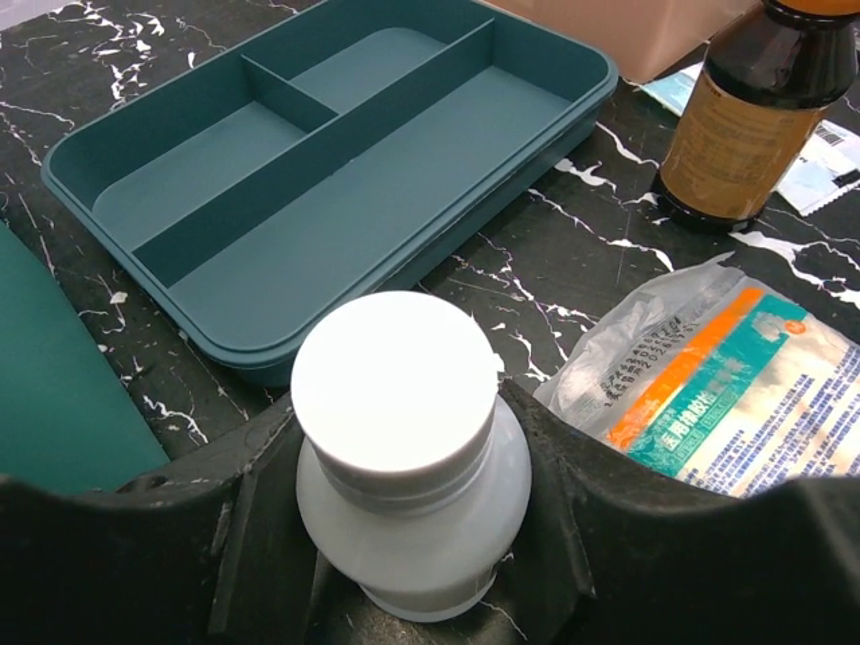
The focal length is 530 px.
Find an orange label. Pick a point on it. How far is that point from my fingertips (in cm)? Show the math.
Where the fingertips would meet: at (413, 393), depth ~ 14.9 cm
Orange label: at (733, 151), depth ~ 18.4 cm
Forward = object depth - fingertip depth = 18.4 - 14.9 = 3.5 cm
Right of the fingertips ~ 11.2 cm
Down from the fingertips ~ -8.0 cm
Distance = sqrt(forward**2 + right**2 + down**2) = sqrt(3.5**2 + 11.2**2 + (-8.0)**2) = 14.2 cm
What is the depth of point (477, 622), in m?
0.14
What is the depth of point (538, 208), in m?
0.23
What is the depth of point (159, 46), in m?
0.31
